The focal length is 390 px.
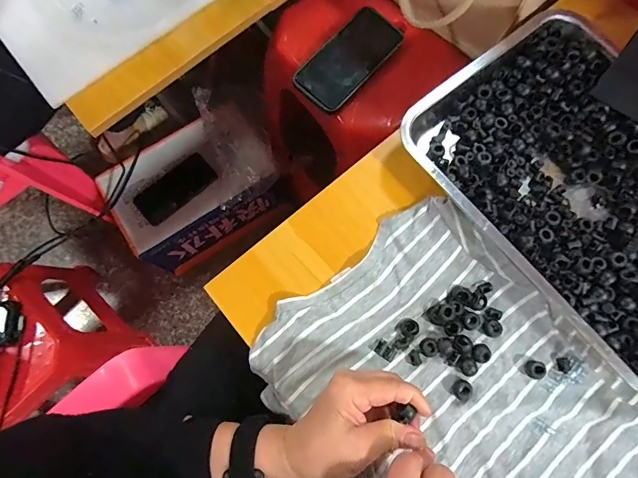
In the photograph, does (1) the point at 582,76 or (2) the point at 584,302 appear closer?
(2) the point at 584,302

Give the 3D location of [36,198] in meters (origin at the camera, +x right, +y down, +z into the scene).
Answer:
(-0.737, -0.106, 1.029)

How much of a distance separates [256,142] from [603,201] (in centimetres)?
61.3

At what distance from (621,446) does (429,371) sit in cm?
18.0

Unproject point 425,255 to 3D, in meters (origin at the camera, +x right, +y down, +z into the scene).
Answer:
(0.109, 0.017, 0.402)

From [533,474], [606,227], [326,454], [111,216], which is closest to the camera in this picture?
[326,454]

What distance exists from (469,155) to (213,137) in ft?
2.170

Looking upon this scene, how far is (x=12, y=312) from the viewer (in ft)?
2.178

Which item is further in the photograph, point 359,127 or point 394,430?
point 359,127

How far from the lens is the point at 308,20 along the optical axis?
22.90 inches

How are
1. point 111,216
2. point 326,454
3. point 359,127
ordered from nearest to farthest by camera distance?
1. point 326,454
2. point 359,127
3. point 111,216

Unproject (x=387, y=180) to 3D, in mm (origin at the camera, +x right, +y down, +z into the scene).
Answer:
(75, -65, 434)

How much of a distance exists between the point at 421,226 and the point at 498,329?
12.4 cm

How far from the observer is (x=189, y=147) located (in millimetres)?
844

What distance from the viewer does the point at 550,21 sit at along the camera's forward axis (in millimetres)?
435

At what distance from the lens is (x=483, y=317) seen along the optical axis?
0.384 metres

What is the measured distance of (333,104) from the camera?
0.539 meters

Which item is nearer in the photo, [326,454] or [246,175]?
[326,454]

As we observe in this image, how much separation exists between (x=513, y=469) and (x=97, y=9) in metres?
0.724

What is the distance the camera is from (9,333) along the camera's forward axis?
0.657 m

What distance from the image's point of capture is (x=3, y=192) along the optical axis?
0.694m

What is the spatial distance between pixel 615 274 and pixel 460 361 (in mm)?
167

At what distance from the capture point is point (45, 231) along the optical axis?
3.328ft
